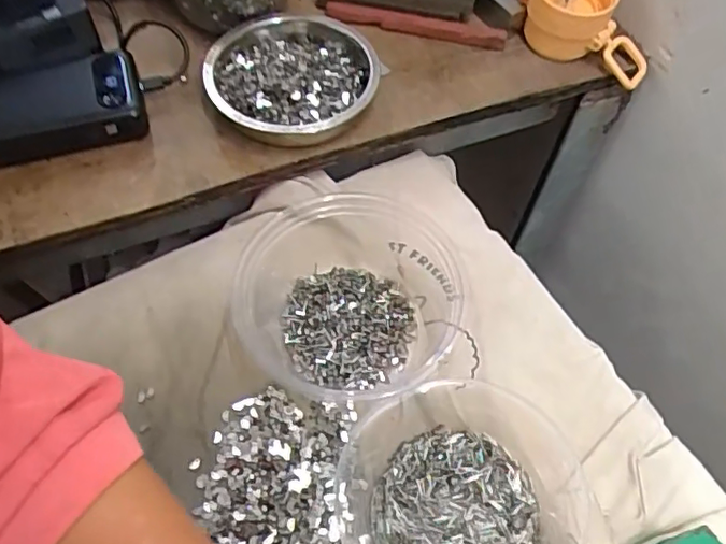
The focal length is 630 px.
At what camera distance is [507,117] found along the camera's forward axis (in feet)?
1.726

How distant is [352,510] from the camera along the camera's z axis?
34.7 centimetres

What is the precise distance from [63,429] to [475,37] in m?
0.429

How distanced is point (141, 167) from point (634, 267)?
46.9 cm

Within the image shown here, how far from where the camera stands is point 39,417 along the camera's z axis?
275 mm

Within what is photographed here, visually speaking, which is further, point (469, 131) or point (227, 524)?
point (469, 131)

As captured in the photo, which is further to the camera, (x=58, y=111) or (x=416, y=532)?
(x=58, y=111)

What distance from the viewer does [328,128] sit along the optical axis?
447 mm

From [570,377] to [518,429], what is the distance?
0.052 meters

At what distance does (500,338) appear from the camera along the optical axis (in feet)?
1.385

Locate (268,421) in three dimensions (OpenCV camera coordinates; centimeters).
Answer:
(-5.6, 8.8, 37.3)

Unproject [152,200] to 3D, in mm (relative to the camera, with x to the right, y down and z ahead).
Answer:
(-142, -48, 430)

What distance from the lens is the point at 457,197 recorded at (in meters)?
0.502

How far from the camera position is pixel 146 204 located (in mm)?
429

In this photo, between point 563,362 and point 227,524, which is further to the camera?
point 563,362

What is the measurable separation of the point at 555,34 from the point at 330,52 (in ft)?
0.596

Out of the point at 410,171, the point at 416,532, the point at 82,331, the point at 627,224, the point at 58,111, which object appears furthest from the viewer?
the point at 627,224

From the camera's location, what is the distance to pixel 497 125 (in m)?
0.532

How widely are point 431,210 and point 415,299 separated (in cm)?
7.9

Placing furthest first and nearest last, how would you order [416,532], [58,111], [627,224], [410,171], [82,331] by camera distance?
[627,224] > [410,171] > [58,111] > [82,331] > [416,532]

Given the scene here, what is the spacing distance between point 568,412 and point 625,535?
79mm

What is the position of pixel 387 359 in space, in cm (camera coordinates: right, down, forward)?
(1.6, 5.6, 40.5)

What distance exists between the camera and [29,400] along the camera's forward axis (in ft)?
0.918
